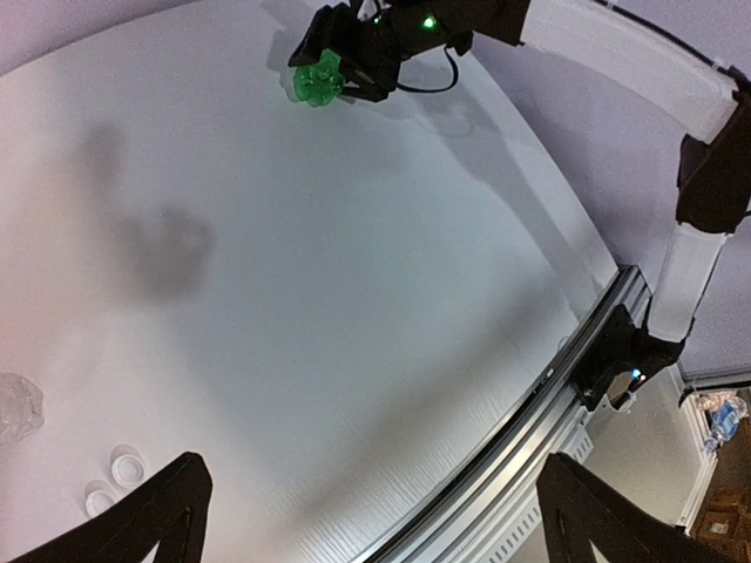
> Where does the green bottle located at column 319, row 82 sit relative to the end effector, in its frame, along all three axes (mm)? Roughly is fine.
Left: 62 mm, then up: 112 mm, then forward: 404 mm.
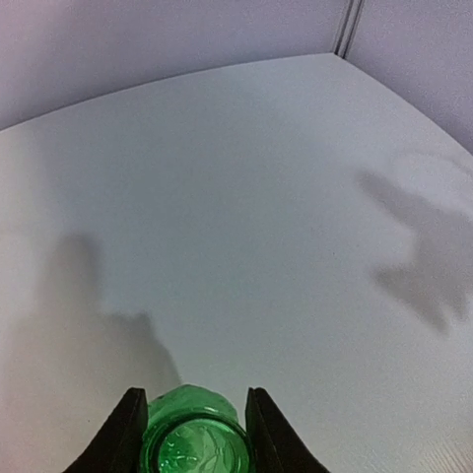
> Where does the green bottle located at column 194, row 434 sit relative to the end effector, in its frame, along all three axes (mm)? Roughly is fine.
Left: 1 mm, then down: 10 mm, then back: 5 mm.
